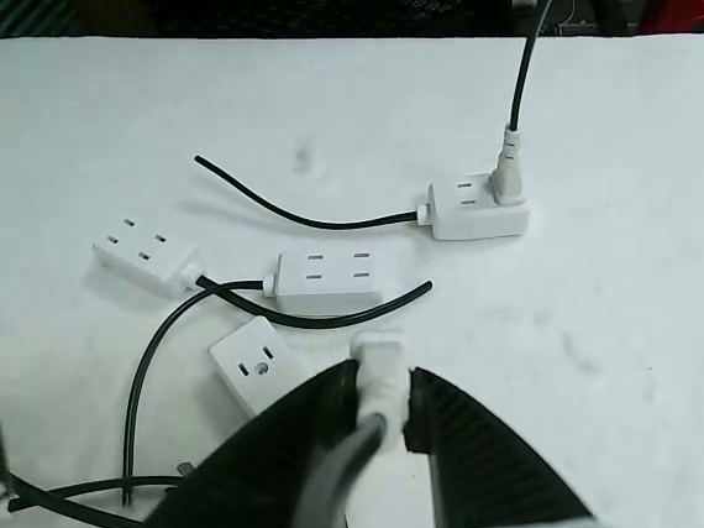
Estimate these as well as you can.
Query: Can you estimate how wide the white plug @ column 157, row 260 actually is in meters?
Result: 0.028m
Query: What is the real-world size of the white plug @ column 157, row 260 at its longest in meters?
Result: 0.052m
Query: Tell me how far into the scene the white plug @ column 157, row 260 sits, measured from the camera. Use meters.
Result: 0.275m
